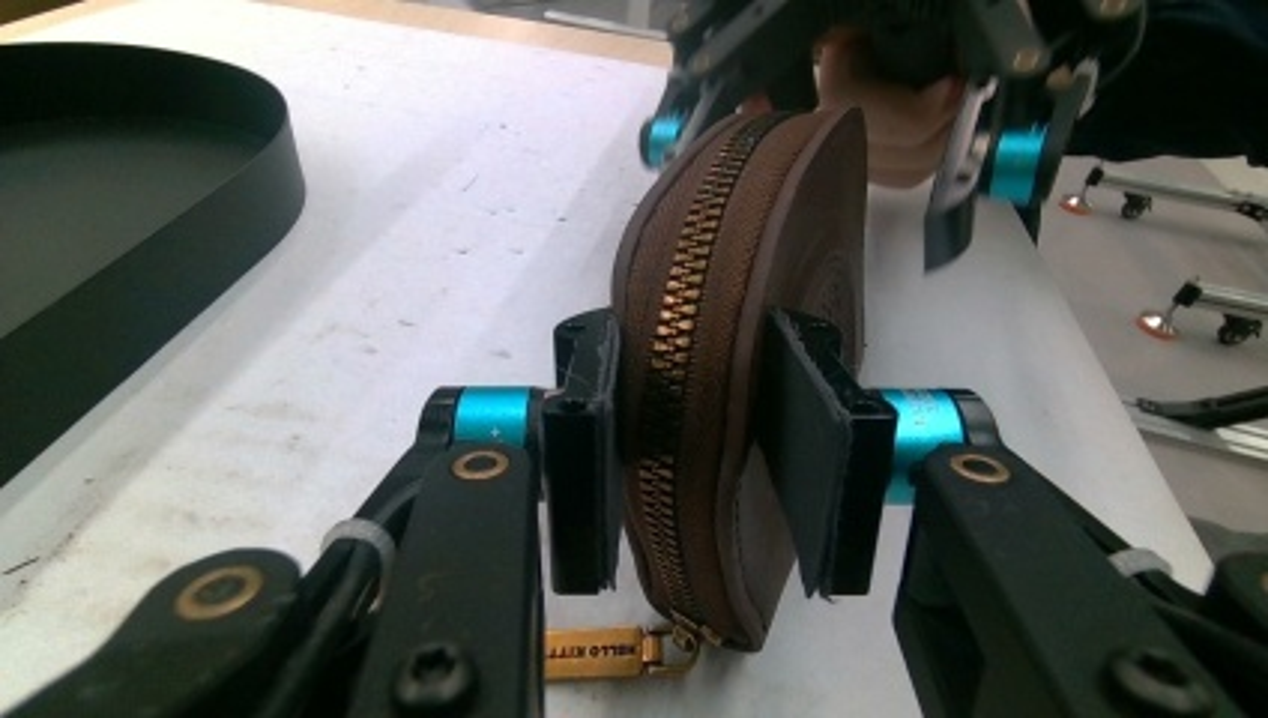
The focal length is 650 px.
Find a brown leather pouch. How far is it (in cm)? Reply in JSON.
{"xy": [743, 243], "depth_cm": 8.9}
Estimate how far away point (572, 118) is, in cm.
32.6
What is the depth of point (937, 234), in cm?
14.9
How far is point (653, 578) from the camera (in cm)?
10.0
